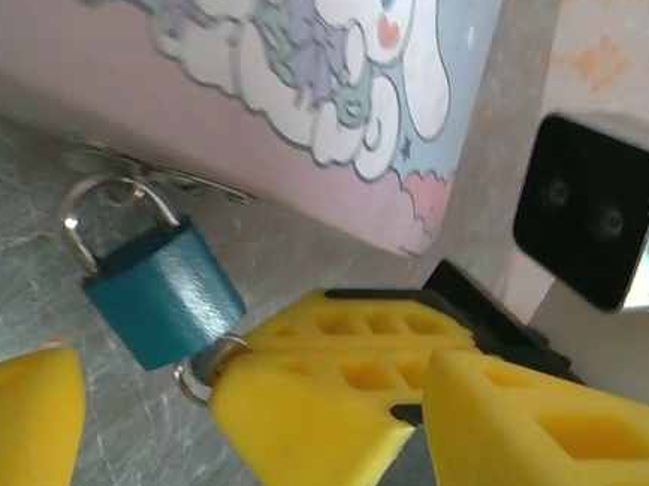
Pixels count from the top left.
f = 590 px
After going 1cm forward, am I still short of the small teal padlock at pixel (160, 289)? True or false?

True

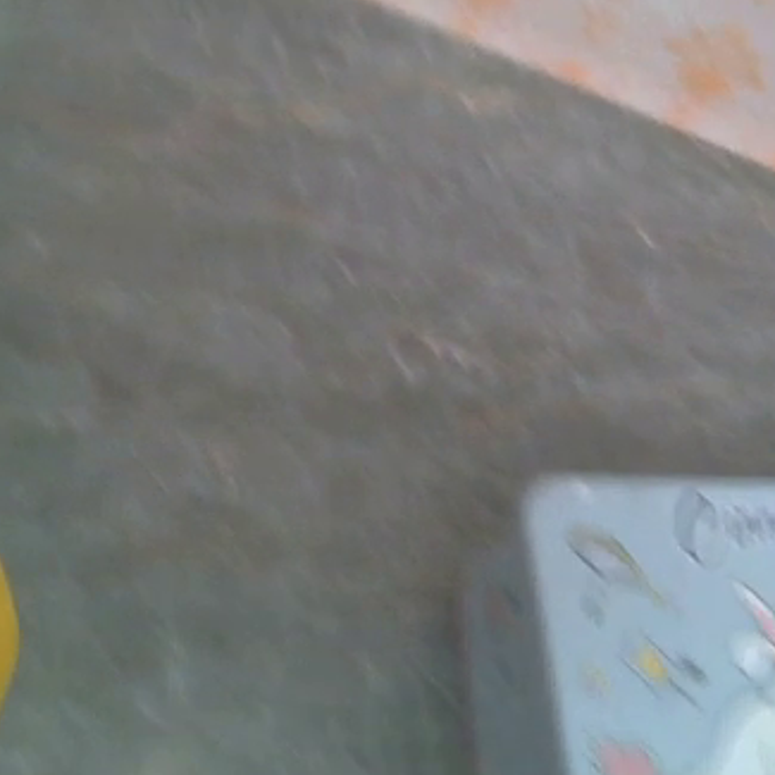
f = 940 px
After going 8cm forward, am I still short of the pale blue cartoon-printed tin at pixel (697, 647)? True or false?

True

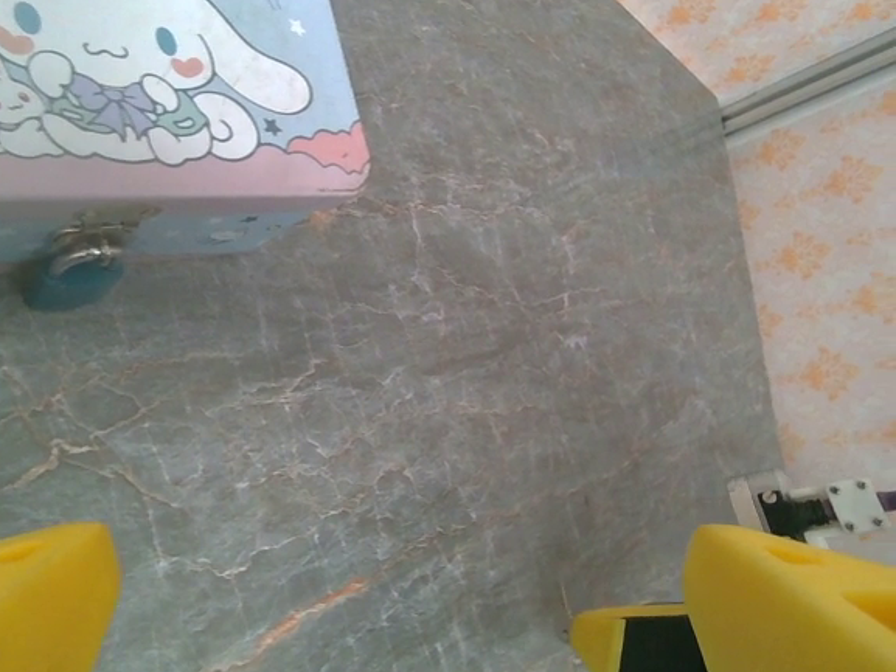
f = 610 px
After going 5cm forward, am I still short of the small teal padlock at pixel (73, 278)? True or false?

True

